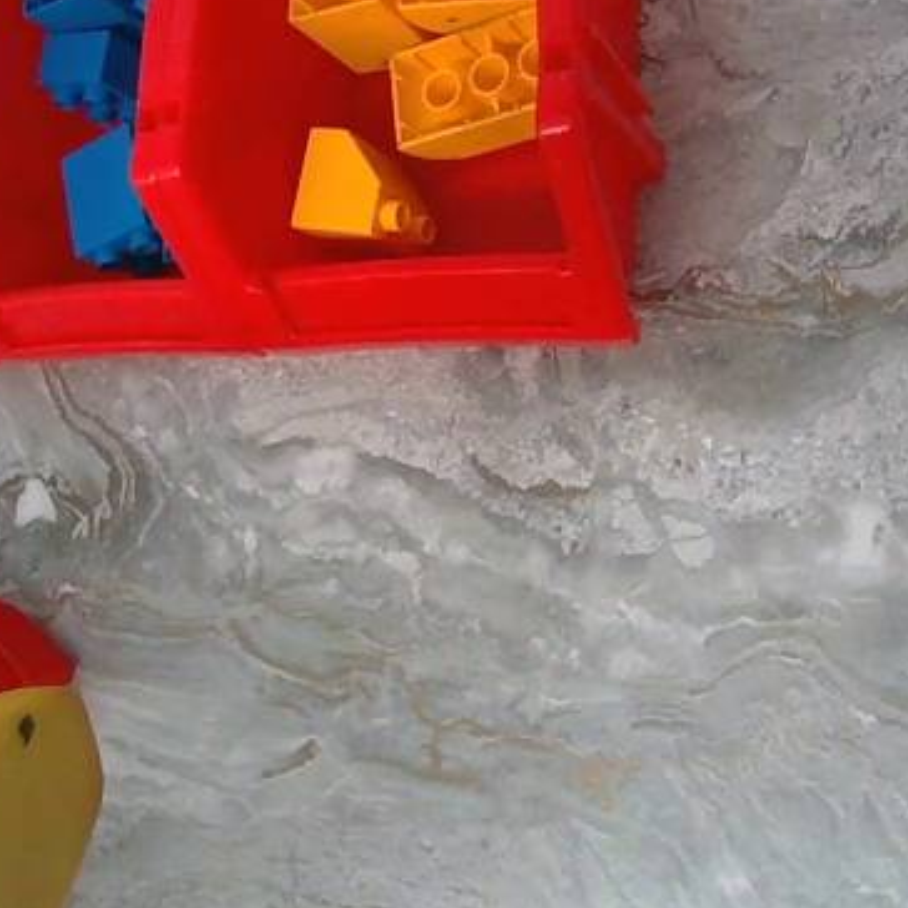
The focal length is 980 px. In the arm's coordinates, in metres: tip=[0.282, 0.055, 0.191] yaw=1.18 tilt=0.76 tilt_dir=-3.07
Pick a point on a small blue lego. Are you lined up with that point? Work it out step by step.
Small blue lego: at (115, 235)
Going straight down, the gripper lands at: (839, 628)
Error right in the picture ~ -0.220 m
Error up in the picture ~ 0.130 m
Picture right, in the arm's axes = (cos(yaw), sin(yaw)) = (cos(1.18), sin(1.18)) = (0.381, 0.925)
Picture up, in the arm's axes = (-sin(yaw), cos(yaw)) = (-0.925, 0.381)
Move = error right * picture right + error up * picture up = -0.220 * (0.381, 0.925) + 0.130 * (-0.925, 0.381) = (-0.204, -0.154) m
New position = tip + move = (0.282, 0.055) + (-0.204, -0.154) = (0.078, -0.099) m
Length of the move = sqrt((-0.204)**2 + (-0.154)**2) = 0.256 m
Lined up (within 0.02 m)? 0.256 >= 0.02, so no
